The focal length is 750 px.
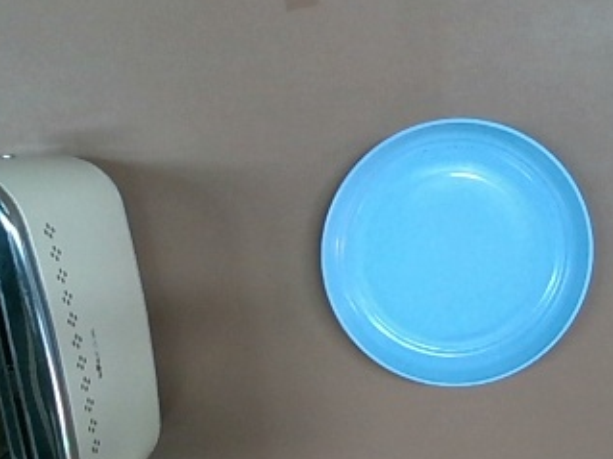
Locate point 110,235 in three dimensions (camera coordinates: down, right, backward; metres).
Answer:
(0.005, -0.135, -0.526)

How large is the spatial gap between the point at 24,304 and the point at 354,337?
241mm

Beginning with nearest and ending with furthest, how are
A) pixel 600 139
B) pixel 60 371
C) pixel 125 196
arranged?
1. pixel 60 371
2. pixel 600 139
3. pixel 125 196

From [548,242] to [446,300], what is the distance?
8.7 centimetres

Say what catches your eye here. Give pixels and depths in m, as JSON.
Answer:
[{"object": "toaster", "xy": [98, 340], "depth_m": 0.473}]

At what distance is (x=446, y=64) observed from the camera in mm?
549

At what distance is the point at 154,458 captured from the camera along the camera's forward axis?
1.980 ft

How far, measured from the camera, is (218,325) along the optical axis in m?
0.586

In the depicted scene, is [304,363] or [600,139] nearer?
[600,139]

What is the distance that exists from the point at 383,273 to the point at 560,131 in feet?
0.550

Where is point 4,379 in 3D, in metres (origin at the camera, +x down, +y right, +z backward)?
(0.084, -0.167, -0.417)

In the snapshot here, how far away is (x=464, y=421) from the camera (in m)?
0.577

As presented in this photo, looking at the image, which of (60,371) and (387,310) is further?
(387,310)

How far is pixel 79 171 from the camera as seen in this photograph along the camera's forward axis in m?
0.528

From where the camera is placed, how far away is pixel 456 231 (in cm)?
55.2

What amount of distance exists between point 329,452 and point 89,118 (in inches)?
12.56

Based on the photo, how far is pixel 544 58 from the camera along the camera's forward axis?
54.3 cm

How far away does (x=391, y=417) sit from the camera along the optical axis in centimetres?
58.3
